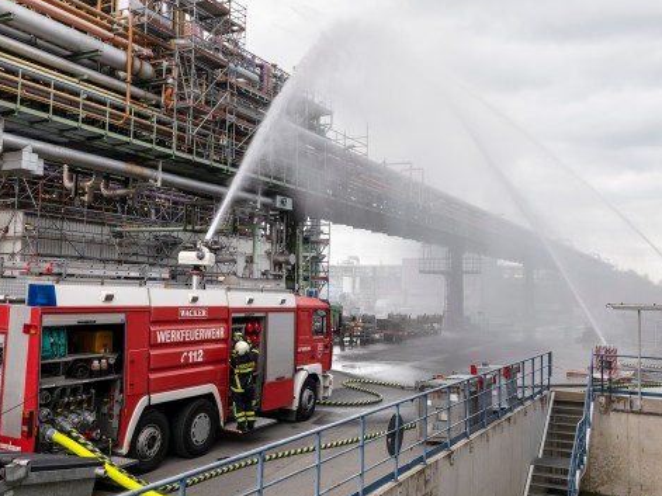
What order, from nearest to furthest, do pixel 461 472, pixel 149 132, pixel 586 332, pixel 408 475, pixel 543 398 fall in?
pixel 408 475 → pixel 461 472 → pixel 543 398 → pixel 149 132 → pixel 586 332

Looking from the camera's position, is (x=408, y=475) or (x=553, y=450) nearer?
(x=408, y=475)

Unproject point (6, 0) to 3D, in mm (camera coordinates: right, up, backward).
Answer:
(-7877, 6002, -15143)

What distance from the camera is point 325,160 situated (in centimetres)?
2667

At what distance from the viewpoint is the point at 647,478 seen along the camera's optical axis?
49.1 ft

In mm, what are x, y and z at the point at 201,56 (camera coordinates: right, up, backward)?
(-4325, 6394, -20913)

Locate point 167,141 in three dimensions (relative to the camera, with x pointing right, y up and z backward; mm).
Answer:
(-4930, 3231, -18935)

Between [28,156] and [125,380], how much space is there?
8.23m

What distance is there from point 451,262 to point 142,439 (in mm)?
48633

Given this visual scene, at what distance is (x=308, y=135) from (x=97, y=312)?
56.9 feet

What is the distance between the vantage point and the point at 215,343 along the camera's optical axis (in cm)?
1059

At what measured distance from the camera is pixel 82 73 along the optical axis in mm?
17316

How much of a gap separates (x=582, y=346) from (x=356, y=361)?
21.6m

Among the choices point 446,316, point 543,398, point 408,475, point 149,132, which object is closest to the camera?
point 408,475

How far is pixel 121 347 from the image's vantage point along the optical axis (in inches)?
355

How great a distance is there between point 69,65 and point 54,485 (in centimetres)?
1442

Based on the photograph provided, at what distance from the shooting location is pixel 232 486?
8.52m

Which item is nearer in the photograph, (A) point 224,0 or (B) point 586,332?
(A) point 224,0

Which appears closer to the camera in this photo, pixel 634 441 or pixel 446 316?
pixel 634 441

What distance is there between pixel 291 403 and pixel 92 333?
16.3 feet

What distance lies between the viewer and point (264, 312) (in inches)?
464

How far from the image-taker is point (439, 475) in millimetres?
9068

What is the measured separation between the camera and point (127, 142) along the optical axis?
16720 millimetres
